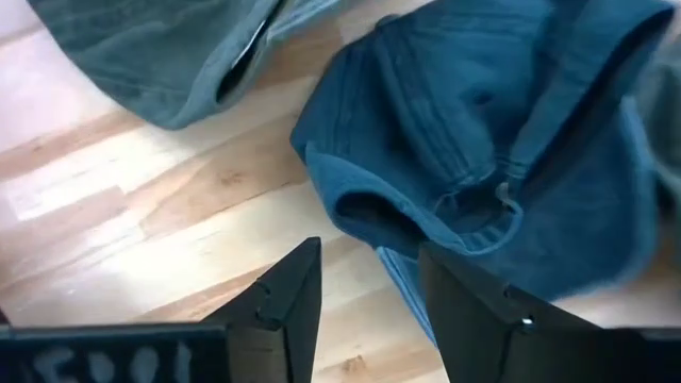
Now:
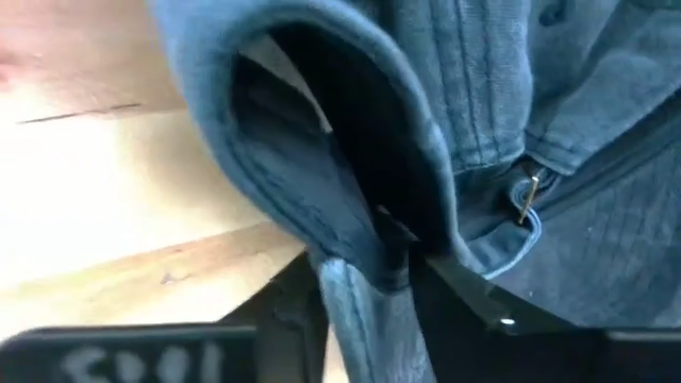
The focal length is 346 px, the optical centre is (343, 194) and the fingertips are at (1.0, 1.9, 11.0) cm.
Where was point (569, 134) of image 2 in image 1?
[517, 155]
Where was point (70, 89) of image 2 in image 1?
[265, 181]
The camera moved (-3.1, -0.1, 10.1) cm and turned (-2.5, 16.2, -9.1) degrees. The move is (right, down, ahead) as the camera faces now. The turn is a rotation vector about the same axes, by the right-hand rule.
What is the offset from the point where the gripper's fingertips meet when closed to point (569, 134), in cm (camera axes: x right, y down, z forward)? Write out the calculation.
Same point in image 1: (517, 155)
Lens distortion: small
With the camera's turn undone = (517, 155) rotated by (2.5, -16.2, 9.1) degrees = (413, 162)
Parallax in x = 413 - 569 = -156 px
Pixels from centre = 413 - 343 = 70 px
Depth = (focal length * move right - pixels from centre * move ahead) / parallax = (346 * (-3.1) - 70 * 10.1) / (-156) = (-1072.6 - 707) / (-156) = -1779.6 / (-156) = 11.4 cm
Right of the camera ≈ 7.6 cm
Down from the camera ≈ -2.0 cm
Offset = (right, down, depth) - fingertips = (7.6, -2.0, 11.4) - (1.0, 1.9, 11.0) = (6.6, -3.9, 0.4) cm
Between the fingers? no
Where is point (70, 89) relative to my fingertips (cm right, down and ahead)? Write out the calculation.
Same point in image 1: (265, 181)
Lens distortion: small
With the camera's turn undone = (265, 181) rotated by (2.5, -16.2, 9.1) degrees = (157, 141)
Parallax in x = 157 - 70 = 87 px
Pixels from centre = 157 - 343 = -186 px
Depth = (focal length * move right - pixels from centre * move ahead) / parallax = (346 * (-3.1) - (-186) * 10.1) / 87 = (-1072.6 - (-1878.6)) / 87 = 806 / 87 = 9.3 cm
Right of the camera ≈ -7.5 cm
Down from the camera ≈ -2.9 cm
Offset = (right, down, depth) - fingertips = (-7.5, -2.9, 9.3) - (1.0, 1.9, 11.0) = (-8.5, -4.8, -1.7) cm
Between the fingers? no
